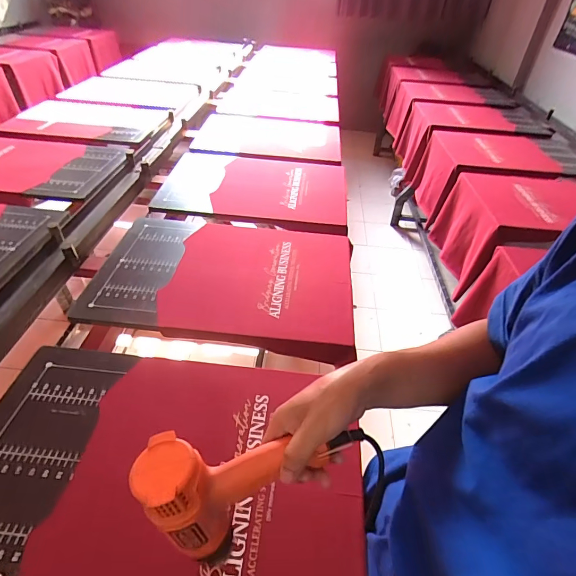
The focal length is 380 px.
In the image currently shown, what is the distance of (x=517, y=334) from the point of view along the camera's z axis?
319 millimetres

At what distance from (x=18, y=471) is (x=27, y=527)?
0.280 ft

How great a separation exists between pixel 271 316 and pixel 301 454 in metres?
0.489

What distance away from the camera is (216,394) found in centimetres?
70.4

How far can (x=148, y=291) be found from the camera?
0.860m

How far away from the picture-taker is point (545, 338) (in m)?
0.272

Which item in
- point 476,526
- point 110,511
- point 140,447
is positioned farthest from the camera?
point 140,447

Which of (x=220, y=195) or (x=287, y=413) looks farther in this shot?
(x=220, y=195)

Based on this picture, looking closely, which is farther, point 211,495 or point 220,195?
point 220,195

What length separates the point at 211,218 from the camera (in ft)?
3.947

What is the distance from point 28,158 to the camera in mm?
1479

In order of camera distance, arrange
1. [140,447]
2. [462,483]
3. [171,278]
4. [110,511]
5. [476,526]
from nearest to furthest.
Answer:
1. [476,526]
2. [462,483]
3. [110,511]
4. [140,447]
5. [171,278]

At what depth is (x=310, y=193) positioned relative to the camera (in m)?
1.283

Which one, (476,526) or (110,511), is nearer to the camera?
(476,526)

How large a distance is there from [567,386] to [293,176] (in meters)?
1.275

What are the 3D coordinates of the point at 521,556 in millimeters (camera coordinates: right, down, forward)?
(160, 184, 260)

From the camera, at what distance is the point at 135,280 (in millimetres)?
910

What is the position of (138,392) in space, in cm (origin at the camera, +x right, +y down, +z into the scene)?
(-26.7, 18.7, 67.6)

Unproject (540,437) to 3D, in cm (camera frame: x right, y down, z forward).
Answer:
(17.0, 10.1, 25.6)

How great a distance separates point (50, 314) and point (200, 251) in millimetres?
1556

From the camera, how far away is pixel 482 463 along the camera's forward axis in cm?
32.0

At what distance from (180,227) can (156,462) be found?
0.858 meters

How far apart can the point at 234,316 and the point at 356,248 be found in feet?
6.833
